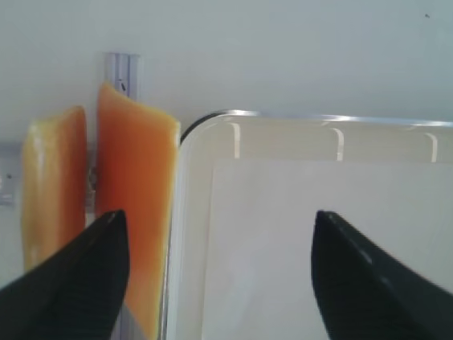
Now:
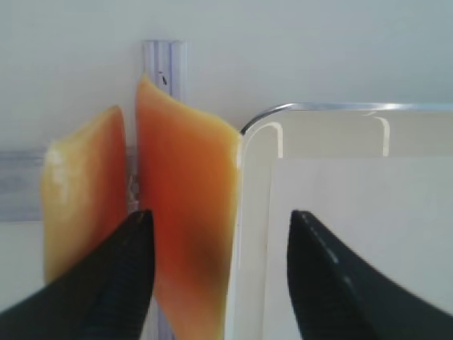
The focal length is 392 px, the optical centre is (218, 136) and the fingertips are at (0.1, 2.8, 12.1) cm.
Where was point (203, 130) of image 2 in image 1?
[151, 121]
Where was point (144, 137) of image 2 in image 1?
[104, 133]
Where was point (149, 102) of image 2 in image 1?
[109, 103]
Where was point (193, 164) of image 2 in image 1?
[142, 149]
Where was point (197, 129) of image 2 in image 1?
[147, 121]
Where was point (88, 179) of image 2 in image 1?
[59, 154]
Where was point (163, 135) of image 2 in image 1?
[120, 128]
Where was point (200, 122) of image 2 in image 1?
[149, 115]
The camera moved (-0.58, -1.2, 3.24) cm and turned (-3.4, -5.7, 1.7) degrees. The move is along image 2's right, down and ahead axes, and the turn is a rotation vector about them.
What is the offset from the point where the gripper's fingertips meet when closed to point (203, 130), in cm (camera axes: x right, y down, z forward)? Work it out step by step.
Match in image 1: (151, 121)
Lens distortion: small
With the camera's turn undone = (151, 121) rotated by (3.4, 5.7, -1.7) degrees = (190, 99)
Shift in y = 99 - 130 = -31 px
Pixels from centre = 99 - 136 = -37 px
Depth = (focal length × move down - pixels from centre × move ahead) / shift = (392 × (-1.2) - (-37) × 3.24) / (-31) = (-470.4 - (-119.88)) / (-31) = -350.52 / (-31) = 11.3 cm
Right of the camera = (x - centre x) × depth / focal length = (203 - 218) × 11.3 / 392 = -0.4 cm
Down from the camera = (y - centre y) × depth / focal length = (130 - 136) × 11.3 / 392 = -0.2 cm
Offset = (right, down, depth) - fingertips = (-0.4, -0.2, 11.3) - (0.1, 2.8, 12.1) = (-0.5, -3.0, -0.8) cm
Between the fingers? no
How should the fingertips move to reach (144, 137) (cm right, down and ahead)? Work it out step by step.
Match in image 1: (104, 133)
Lens distortion: small
With the camera's turn undone = (104, 133) rotated by (3.4, 5.7, -1.7) degrees = (145, 113)
Shift in y = 113 - 137 = -24 px
Pixels from centre = 113 - 136 = -23 px
Depth = (focal length × move down - pixels from centre × move ahead) / shift = (392 × (-1.2) - (-23) × 3.24) / (-24) = (-470.4 - (-74.52)) / (-24) = -395.88 / (-24) = 16.5 cm
Right of the camera = (x - centre x) × depth / focal length = (144 - 218) × 16.5 / 392 = -3.1 cm
Down from the camera = (y - centre y) × depth / focal length = (137 - 136) × 16.5 / 392 = 0.0 cm
Offset = (right, down, depth) - fingertips = (-3.1, 0.0, 16.5) - (0.1, 2.8, 12.1) = (-3.2, -2.8, 4.4) cm
Between the fingers? no
